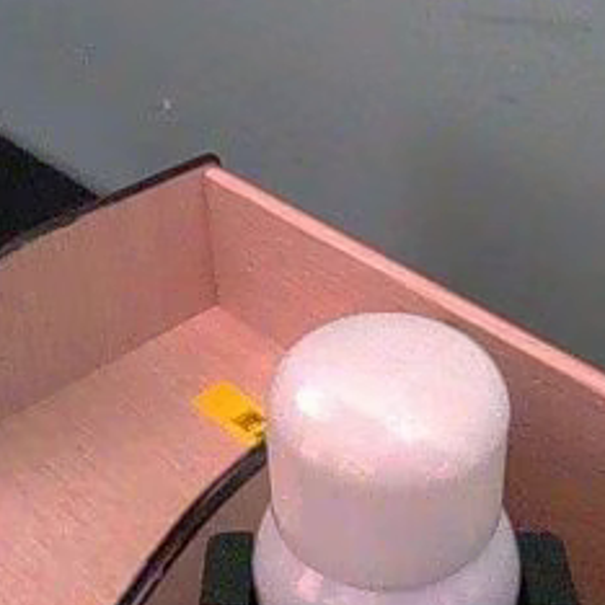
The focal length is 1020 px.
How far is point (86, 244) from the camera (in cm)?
30.6
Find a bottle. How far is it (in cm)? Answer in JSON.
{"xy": [386, 575], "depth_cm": 13.7}
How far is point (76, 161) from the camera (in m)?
0.609
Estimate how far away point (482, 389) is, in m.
0.139
